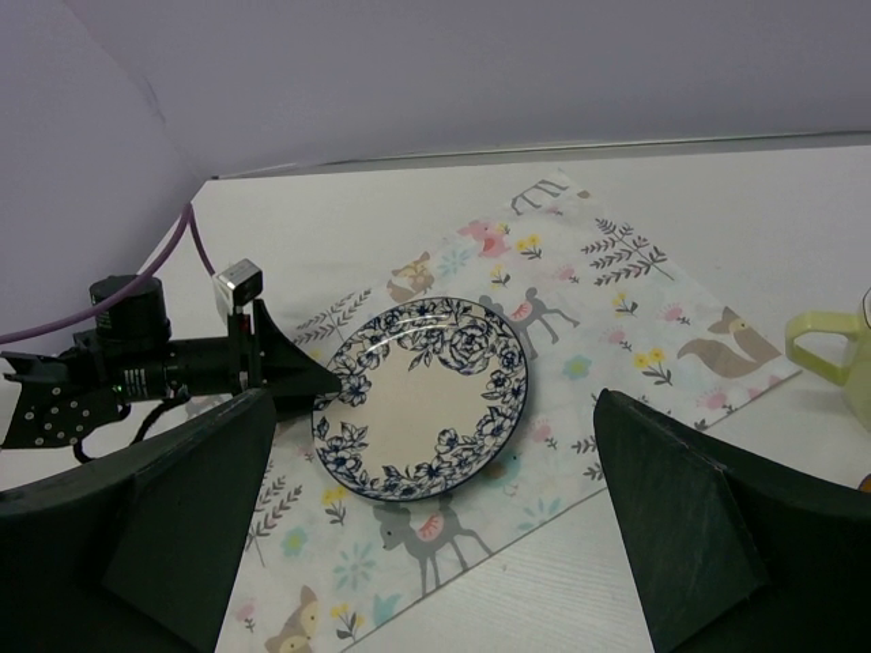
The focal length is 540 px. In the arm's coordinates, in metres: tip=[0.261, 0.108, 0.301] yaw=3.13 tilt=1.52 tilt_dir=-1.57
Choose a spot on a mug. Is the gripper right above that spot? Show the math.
Mug: pixel (851, 374)
Where the gripper would land: (577, 605)
Offset right in the image ≈ 0.205 m
Offset up in the image ≈ 0.115 m
Image right, in the arm's axes = (cos(yaw), sin(yaw)) = (cos(3.13), sin(3.13)) = (-1.000, 0.012)
Image up, in the arm's axes = (-sin(yaw), cos(yaw)) = (-0.012, -1.000)
Move = offset right × image right + offset up × image up = 0.205 × (-1.000, 0.012) + 0.115 × (-0.012, -1.000) = (-0.206, -0.113) m
Target = tip + move = (0.261, 0.108) + (-0.206, -0.113) = (0.055, -0.005) m
Length of the move = √((-0.206)² + (-0.113)²) = 0.235 m
Lined up (within 0.02 m)? 0.235 ≥ 0.02, so no
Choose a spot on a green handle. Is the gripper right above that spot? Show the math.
Green handle: pixel (845, 325)
Where the gripper would land: (577, 605)
Offset right in the image ≈ 0.197 m
Offset up in the image ≈ 0.125 m
Image right, in the arm's axes = (cos(yaw), sin(yaw)) = (cos(3.13), sin(3.13)) = (-1.000, 0.012)
Image up, in the arm's axes = (-sin(yaw), cos(yaw)) = (-0.012, -1.000)
Move = offset right × image right + offset up × image up = 0.197 × (-1.000, 0.012) + 0.125 × (-0.012, -1.000) = (-0.199, -0.123) m
Target = tip + move = (0.261, 0.108) + (-0.199, -0.123) = (0.062, -0.015) m
Length of the move = √((-0.199)² + (-0.123)²) = 0.234 m
Lined up (within 0.02 m)? 0.234 ≥ 0.02, so no
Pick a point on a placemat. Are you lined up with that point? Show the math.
Placemat: pixel (596, 299)
Where the gripper would land: (577, 605)
Offset right in the image ≈ 0.061 m
Offset up in the image ≈ 0.264 m
Image right, in the arm's axes = (cos(yaw), sin(yaw)) = (cos(3.13), sin(3.13)) = (-1.000, 0.012)
Image up, in the arm's axes = (-sin(yaw), cos(yaw)) = (-0.012, -1.000)
Move = offset right × image right + offset up × image up = 0.061 × (-1.000, 0.012) + 0.264 × (-0.012, -1.000) = (-0.064, -0.263) m
Target = tip + move = (0.261, 0.108) + (-0.064, -0.263) = (0.197, -0.155) m
Length of the move = √((-0.064)² + (-0.263)²) = 0.271 m
Lined up (within 0.02 m)? 0.271 ≥ 0.02, so no
